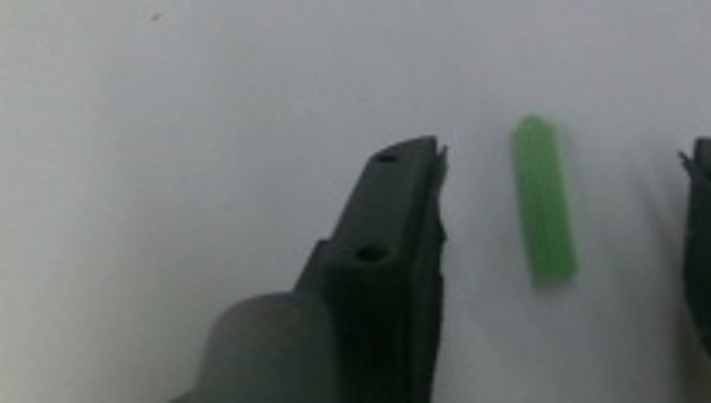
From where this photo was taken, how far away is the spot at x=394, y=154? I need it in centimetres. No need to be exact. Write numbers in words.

nine centimetres

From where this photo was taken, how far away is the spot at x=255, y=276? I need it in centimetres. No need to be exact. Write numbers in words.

thirteen centimetres

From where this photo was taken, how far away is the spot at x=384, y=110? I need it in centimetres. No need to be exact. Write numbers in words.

thirteen centimetres

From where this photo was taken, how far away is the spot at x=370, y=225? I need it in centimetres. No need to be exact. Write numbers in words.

eight centimetres

